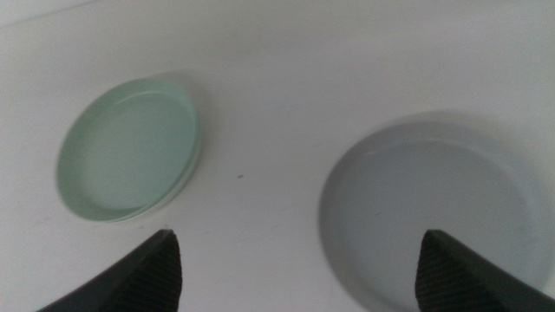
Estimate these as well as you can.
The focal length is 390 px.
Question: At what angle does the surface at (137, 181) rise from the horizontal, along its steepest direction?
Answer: 2 deg

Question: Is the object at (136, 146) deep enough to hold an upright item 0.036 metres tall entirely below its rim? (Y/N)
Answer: N

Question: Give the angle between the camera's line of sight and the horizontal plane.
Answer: 58 deg

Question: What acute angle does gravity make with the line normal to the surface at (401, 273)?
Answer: 1 deg

